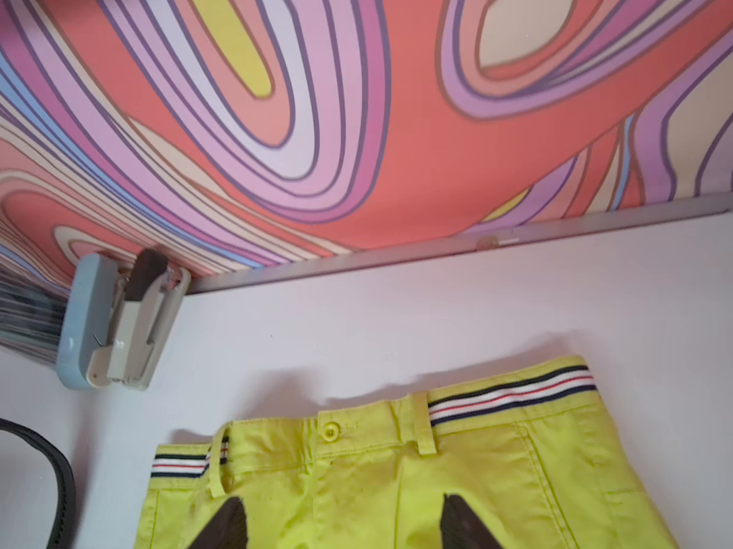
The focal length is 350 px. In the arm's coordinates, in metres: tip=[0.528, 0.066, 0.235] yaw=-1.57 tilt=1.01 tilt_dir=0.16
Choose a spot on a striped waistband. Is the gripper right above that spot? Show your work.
Striped waistband: pixel (544, 390)
Going straight down, the gripper lands at: (412, 527)
Error right in the picture ~ 0.112 m
Error up in the picture ~ 0.091 m
Picture right, in the arm's axes = (cos(yaw), sin(yaw)) = (cos(-1.57), sin(-1.57)) = (0.001, -1.000)
Picture up, in the arm's axes = (-sin(yaw), cos(yaw)) = (1.000, 0.001)
Move = error right * picture right + error up * picture up = 0.112 * (0.001, -1.000) + 0.091 * (1.000, 0.001) = (0.091, -0.112) m
Goal = tip + move = (0.528, 0.066) + (0.091, -0.112) = (0.619, -0.046) m
Length of the move = sqrt(0.091**2 + (-0.112)**2) = 0.144 m
Lined up (within 0.02 m)? 0.144 >= 0.02, so no
